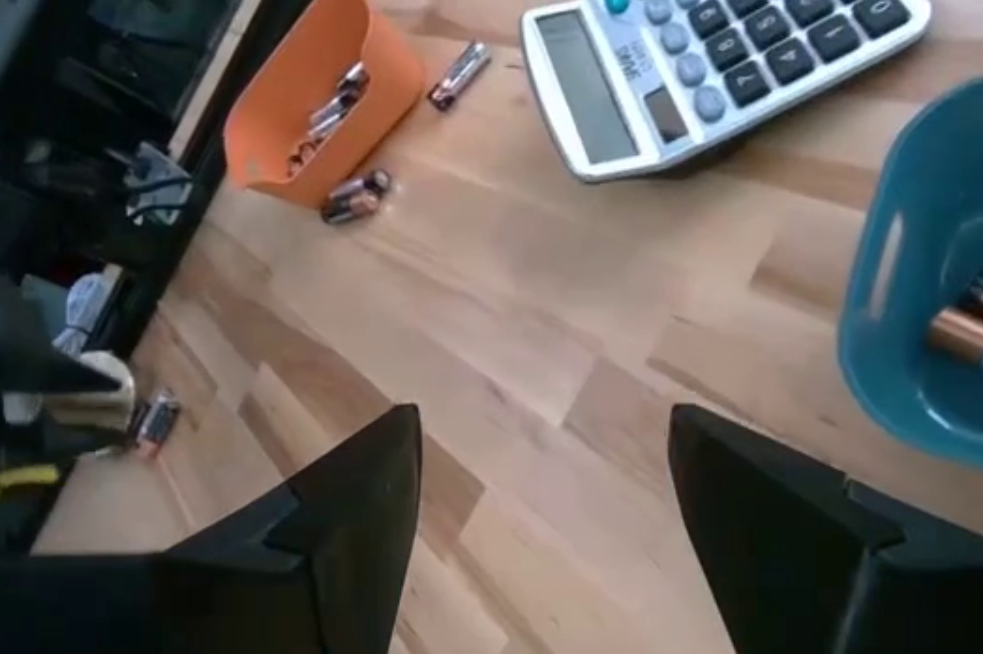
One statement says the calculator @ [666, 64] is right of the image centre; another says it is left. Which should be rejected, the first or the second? the second
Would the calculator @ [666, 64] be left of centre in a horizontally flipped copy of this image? yes
